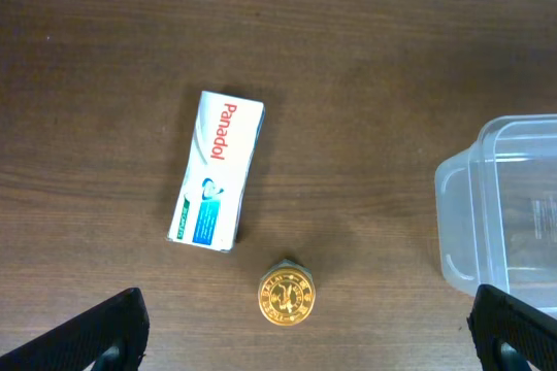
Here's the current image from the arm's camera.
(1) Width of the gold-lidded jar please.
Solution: 0.039 metres.
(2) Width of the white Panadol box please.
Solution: 0.046 metres.
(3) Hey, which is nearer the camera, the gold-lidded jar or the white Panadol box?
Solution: The gold-lidded jar.
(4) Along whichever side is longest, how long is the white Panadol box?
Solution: 0.120 metres.
